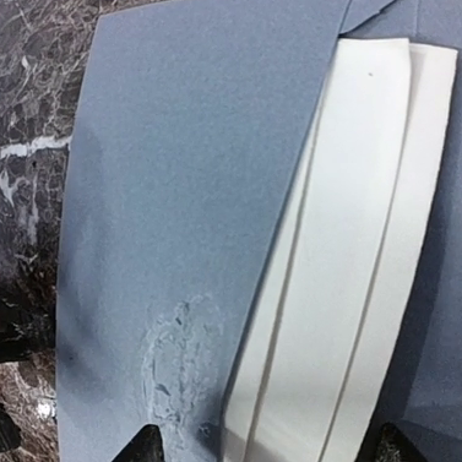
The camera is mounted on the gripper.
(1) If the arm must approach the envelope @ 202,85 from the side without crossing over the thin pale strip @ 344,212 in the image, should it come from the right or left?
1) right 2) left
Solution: 2) left
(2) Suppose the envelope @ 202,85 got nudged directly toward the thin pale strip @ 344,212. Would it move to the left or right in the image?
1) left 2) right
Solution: 2) right
